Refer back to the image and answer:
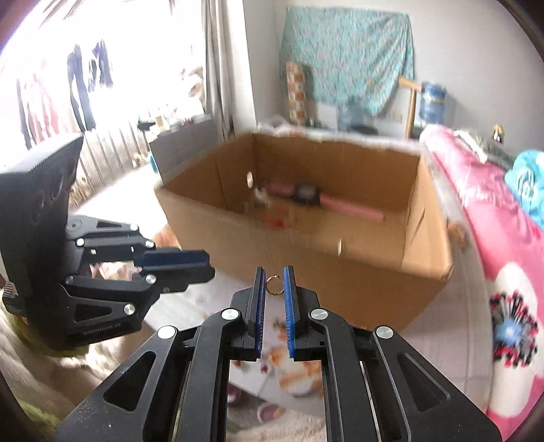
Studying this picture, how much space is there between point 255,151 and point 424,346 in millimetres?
362

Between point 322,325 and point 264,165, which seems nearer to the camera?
point 322,325

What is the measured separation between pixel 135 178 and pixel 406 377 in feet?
7.505

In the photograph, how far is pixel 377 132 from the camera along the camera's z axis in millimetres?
1507

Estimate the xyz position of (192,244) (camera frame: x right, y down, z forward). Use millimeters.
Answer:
(-102, 25, 233)

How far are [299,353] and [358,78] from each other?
2.111 meters

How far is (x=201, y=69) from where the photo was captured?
1.488 m

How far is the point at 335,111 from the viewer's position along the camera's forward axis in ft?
5.873

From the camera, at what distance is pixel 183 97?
1.614 m

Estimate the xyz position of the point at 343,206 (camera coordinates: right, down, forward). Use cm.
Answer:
(10.0, -2.7, 30.8)

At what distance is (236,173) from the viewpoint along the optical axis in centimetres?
32.9

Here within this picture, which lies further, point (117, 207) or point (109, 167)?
point (109, 167)

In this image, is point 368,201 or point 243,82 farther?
point 243,82

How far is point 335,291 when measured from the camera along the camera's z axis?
0.513 ft

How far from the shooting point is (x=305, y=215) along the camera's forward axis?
0.317 meters

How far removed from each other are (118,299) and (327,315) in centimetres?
11.3

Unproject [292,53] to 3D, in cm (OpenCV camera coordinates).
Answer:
(14.7, -170.8, 157.4)

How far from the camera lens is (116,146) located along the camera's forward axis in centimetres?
169.4

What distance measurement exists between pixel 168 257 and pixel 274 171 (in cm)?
26.0

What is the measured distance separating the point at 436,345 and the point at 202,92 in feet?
7.044

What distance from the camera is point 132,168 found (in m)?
1.940

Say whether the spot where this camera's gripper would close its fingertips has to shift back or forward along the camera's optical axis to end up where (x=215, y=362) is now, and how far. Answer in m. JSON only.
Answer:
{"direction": "back", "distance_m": 0.078}

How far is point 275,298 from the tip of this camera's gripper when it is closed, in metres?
0.103

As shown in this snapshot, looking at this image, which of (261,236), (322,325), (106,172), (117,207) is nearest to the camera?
(322,325)

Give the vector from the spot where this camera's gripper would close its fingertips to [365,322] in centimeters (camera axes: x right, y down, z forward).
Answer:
(7.9, 5.4, 3.6)

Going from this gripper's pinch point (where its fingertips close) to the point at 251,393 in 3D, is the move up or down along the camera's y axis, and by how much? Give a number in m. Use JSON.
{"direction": "down", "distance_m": 0.117}

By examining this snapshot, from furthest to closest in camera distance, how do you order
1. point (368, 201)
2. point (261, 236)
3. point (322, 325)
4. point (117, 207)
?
point (117, 207)
point (368, 201)
point (261, 236)
point (322, 325)
